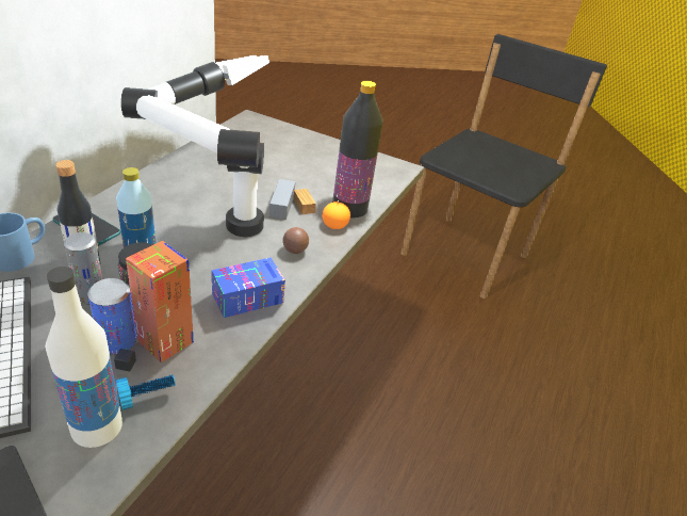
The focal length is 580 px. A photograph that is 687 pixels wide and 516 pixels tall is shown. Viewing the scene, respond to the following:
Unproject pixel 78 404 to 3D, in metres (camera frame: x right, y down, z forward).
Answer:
(-0.362, 0.200, 0.757)

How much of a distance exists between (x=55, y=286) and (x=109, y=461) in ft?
0.985

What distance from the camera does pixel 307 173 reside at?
1.522 m

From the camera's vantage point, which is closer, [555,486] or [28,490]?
[28,490]

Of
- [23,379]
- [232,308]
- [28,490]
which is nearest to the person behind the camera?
[28,490]

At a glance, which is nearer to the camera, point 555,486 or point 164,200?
point 164,200

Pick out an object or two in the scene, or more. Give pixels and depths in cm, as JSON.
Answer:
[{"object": "box", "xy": [161, 300], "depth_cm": 88.4}, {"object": "bottle", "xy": [135, 210], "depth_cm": 109.2}, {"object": "can", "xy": [83, 262], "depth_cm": 98.3}]

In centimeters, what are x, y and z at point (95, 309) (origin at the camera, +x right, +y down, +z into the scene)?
(-40.0, 8.3, 89.7)

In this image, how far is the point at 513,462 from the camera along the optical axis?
1.761 m

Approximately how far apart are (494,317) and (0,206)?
68.06 inches

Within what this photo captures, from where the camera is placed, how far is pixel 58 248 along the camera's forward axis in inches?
45.64

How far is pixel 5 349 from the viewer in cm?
91.7

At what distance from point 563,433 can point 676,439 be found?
361mm

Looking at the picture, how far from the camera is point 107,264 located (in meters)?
1.139

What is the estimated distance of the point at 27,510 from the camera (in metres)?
0.727

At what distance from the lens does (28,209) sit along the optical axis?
1.320 m

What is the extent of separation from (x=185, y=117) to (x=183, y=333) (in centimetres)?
42.8

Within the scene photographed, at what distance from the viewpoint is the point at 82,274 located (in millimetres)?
997
